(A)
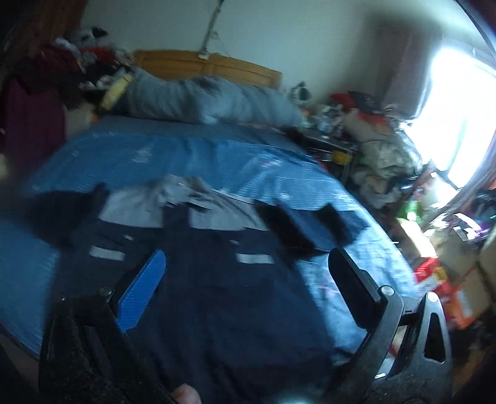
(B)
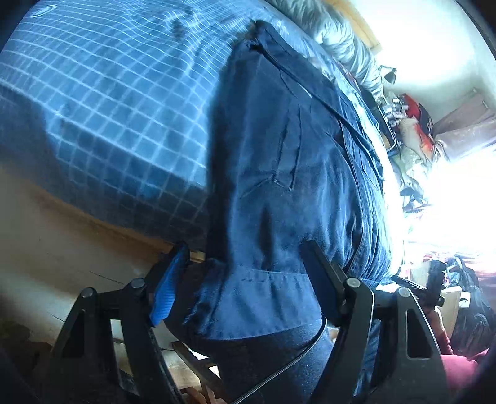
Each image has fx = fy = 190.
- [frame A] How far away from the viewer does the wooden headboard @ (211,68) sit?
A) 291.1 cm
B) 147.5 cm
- B
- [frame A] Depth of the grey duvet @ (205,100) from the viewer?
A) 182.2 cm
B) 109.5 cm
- B
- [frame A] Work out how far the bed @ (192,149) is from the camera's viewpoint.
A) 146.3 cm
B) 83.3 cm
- B
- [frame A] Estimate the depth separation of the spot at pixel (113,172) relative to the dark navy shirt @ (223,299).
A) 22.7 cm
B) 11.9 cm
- A
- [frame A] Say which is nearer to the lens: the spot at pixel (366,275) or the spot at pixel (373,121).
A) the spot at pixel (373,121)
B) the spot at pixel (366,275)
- B
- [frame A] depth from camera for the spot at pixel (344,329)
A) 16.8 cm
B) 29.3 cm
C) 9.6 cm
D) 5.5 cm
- B
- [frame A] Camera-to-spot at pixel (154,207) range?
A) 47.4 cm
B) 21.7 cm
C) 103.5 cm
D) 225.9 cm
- A
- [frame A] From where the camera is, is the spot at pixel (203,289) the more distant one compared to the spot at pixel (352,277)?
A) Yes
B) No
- A
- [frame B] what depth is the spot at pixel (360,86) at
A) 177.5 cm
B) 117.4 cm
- B
